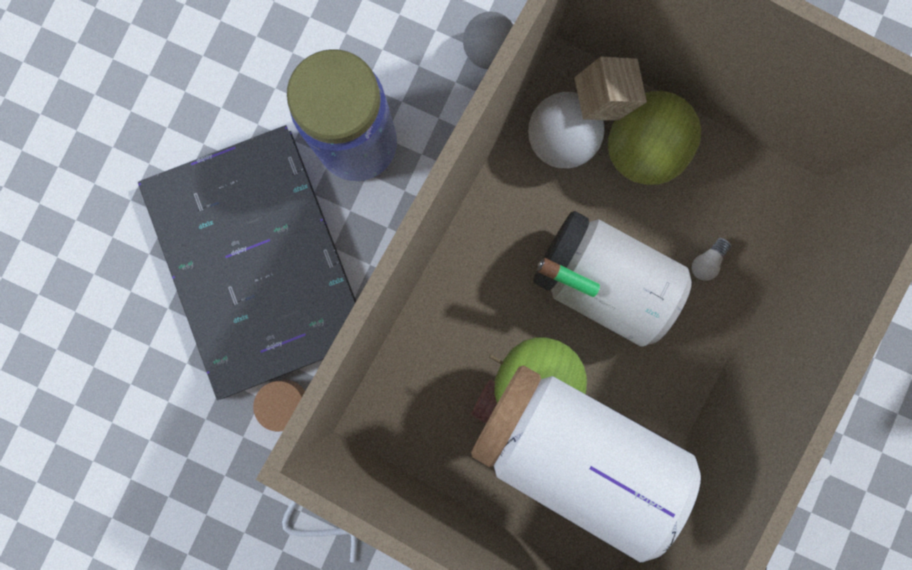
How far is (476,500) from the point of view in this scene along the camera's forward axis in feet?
1.760

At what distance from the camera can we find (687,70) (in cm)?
50.9

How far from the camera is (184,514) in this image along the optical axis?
53.9cm

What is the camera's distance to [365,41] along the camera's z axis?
22.32 inches

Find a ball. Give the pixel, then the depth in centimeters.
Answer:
(563, 132), 50.3 centimeters

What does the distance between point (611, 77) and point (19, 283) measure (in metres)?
0.479

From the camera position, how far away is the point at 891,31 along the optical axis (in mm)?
568

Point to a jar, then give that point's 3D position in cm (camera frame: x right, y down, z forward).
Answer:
(623, 277), at (11.6, -0.5, 48.3)

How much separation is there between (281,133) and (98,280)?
18.6 centimetres

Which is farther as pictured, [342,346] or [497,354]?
[497,354]

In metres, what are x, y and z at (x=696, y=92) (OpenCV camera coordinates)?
(0.184, -0.147, 0.533)

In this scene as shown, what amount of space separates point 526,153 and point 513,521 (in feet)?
0.943

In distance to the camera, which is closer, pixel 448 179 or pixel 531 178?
pixel 448 179

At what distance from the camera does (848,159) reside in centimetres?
50.7

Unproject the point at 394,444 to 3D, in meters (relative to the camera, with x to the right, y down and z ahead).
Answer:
(-0.048, 0.124, 0.540)

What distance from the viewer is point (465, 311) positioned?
1.796 feet

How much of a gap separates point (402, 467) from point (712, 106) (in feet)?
1.205

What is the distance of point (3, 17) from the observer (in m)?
0.569

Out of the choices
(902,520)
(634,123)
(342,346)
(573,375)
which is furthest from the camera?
(902,520)
